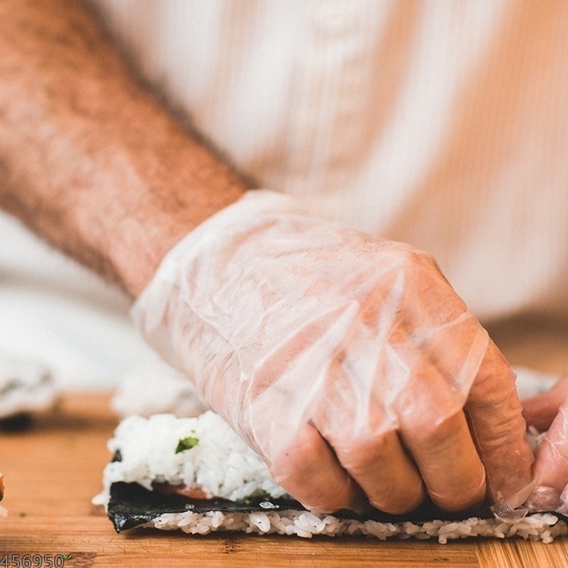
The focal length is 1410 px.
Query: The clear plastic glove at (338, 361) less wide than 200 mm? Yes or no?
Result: yes
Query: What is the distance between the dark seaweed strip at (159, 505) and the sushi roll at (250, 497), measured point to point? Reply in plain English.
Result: The real-world distance between the dark seaweed strip at (159, 505) and the sushi roll at (250, 497) is approximately 37 mm.
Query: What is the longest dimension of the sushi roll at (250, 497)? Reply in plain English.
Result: Physically, the sushi roll at (250, 497) is about 186 mm in length.
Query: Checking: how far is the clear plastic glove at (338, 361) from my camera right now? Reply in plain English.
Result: The camera's distance to the clear plastic glove at (338, 361) comes out to 526 mm.
